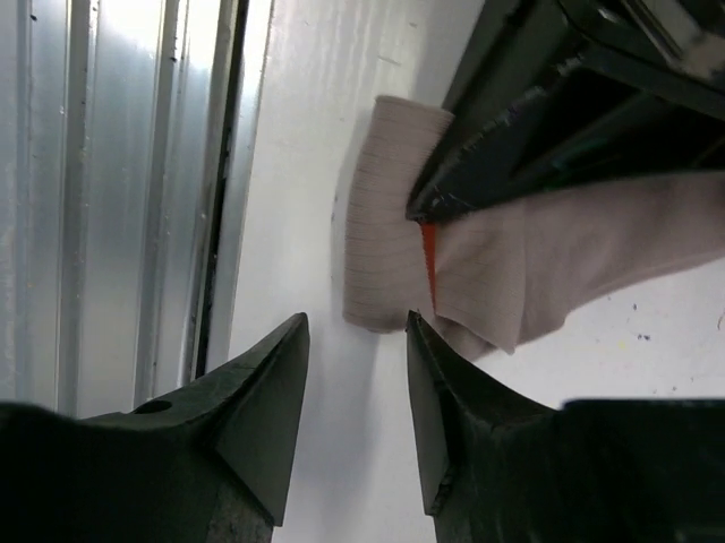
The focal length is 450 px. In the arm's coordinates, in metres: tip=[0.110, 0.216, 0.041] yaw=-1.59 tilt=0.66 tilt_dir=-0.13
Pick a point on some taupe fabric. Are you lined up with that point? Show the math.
Taupe fabric: pixel (519, 263)
Spot straight below the gripper: (354, 311)
Error right in the picture ≈ 0.065 m
Error up in the picture ≈ 0.015 m
Picture right, in the arm's axes = (cos(yaw), sin(yaw)) = (cos(-1.59), sin(-1.59)) = (-0.019, -1.000)
Picture up, in the arm's axes = (-sin(yaw), cos(yaw)) = (1.000, -0.019)
Move = error right × picture right + error up × picture up = 0.065 × (-0.019, -1.000) + 0.015 × (1.000, -0.019) = (0.014, -0.065) m
Goal = tip + move = (0.110, 0.216) + (0.014, -0.065) = (0.124, 0.151) m
Length of the move = √(0.014² + (-0.065)²) = 0.066 m
Lined up (within 0.02 m)? 0.066 ≥ 0.02, so no
